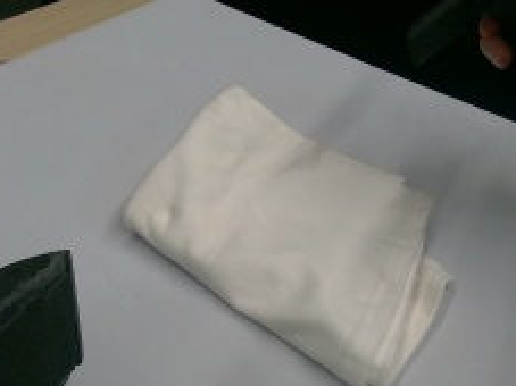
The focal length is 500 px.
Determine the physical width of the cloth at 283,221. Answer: 194 millimetres.
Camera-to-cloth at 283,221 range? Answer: 315 millimetres.
